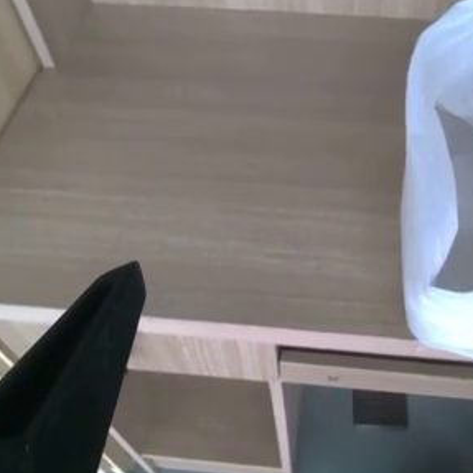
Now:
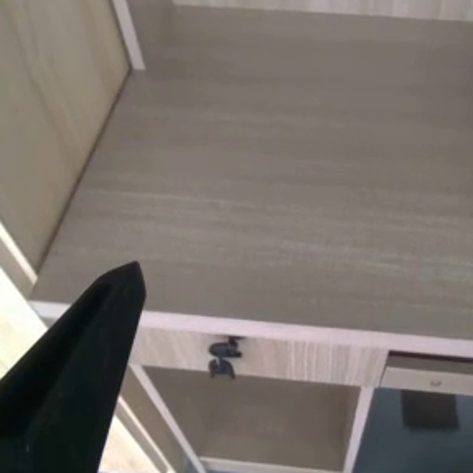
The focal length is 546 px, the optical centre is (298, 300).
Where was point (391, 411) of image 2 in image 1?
[337, 408]
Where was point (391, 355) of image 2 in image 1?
[280, 349]
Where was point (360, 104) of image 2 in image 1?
[264, 101]
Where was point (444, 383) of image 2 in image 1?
[341, 377]
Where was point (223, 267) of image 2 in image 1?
[104, 263]
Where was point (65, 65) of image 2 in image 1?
out of view
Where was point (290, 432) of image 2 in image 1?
[233, 429]
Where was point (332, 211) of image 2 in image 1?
[220, 207]
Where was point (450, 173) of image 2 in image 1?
[345, 168]
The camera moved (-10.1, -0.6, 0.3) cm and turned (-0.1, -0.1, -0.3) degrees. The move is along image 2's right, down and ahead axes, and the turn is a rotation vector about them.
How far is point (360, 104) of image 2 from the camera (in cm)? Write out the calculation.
In image 1: (264, 101)
Lens distortion: small
Corrected for the turn = (264, 101) rotated by (0.1, 0.1, 0.3) degrees = (266, 100)
Parallax in x = 266 − 360 = -94 px
Pixels from centre = 266 − 298 = -32 px
Depth = (focal length × move right − pixels from centre × move ahead) ÷ parallax = (546 × (-10.1) − (-32) × 0.3) ÷ (-94) = (-5514.6 − (-9.6)) ÷ (-94) = -5505 ÷ (-94) = 58.6 cm
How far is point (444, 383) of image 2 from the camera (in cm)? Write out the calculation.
In image 1: (341, 377)
Lens distortion: small
Corrected for the turn = (341, 377) rotated by (0.1, 0.1, 0.3) degrees = (342, 376)
Parallax in x = 342 − 444 = -102 px
Pixels from centre = 342 − 298 = 44 px
Depth = (focal length × move right − pixels from centre × move ahead) ÷ parallax = (546 × (-10.1) − 44 × 0.3) ÷ (-102) = (-5514.6 − 13.2) ÷ (-102) = -5527.8 ÷ (-102) = 54.2 cm
